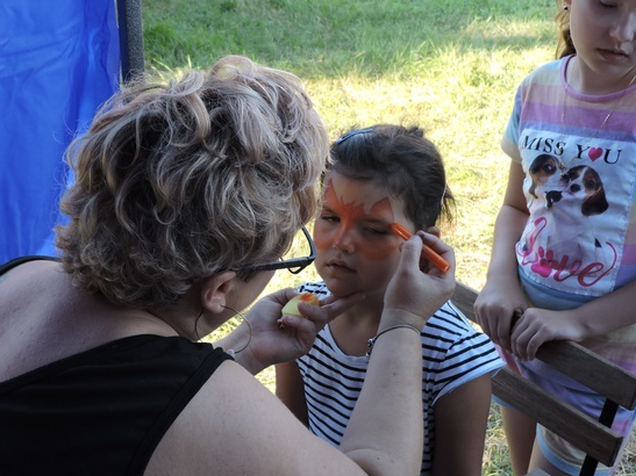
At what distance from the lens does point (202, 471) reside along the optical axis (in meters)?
1.01

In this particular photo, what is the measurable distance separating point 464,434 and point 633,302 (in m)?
0.45

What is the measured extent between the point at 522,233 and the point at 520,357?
1.10 feet

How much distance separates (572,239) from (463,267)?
1.91 meters

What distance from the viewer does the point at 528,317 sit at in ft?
5.56

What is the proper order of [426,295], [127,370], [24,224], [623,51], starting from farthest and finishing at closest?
[24,224] → [623,51] → [426,295] → [127,370]

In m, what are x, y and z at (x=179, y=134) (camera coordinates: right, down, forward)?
(-0.18, -0.14, 1.11)

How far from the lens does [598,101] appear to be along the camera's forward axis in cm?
174

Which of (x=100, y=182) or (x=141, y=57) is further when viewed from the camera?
(x=141, y=57)

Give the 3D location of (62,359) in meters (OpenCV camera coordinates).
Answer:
(-0.33, 0.16, 1.08)

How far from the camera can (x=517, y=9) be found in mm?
6873

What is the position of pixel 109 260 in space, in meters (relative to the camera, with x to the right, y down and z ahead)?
(-0.27, 0.03, 1.11)

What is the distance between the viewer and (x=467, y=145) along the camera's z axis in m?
4.65

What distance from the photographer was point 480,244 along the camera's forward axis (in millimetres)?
3835

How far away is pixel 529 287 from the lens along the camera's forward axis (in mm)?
1858

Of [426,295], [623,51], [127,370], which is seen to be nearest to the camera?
[127,370]

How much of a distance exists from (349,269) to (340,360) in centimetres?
18

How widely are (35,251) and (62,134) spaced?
1.24 feet

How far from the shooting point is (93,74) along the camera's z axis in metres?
2.57

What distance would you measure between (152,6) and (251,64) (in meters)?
5.72

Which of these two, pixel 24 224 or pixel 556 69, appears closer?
pixel 556 69

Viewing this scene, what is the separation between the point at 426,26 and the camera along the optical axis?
6.48 metres

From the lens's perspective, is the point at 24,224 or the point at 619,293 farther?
the point at 24,224
